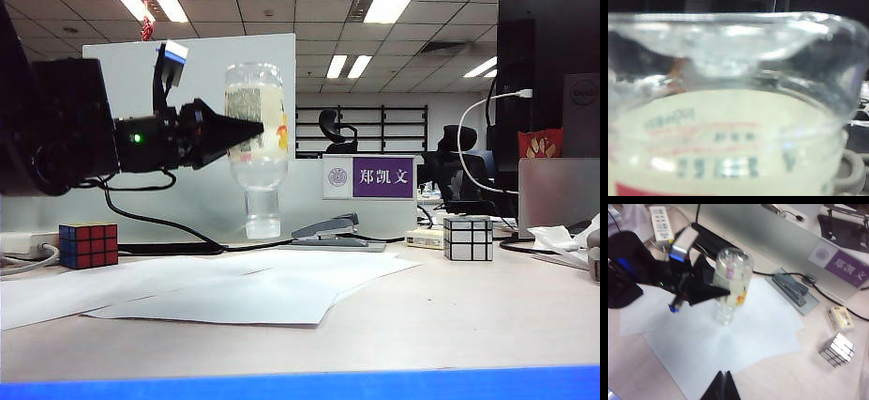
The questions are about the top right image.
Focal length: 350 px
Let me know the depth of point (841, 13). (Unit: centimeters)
I'd say 117.7 centimeters.
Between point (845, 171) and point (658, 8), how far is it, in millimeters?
Straight line: 547 millimeters.
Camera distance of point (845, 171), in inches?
21.5 inches, roughly.
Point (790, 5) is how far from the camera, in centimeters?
Approximately 101.8 centimeters.
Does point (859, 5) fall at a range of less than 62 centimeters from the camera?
no
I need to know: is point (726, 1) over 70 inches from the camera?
no
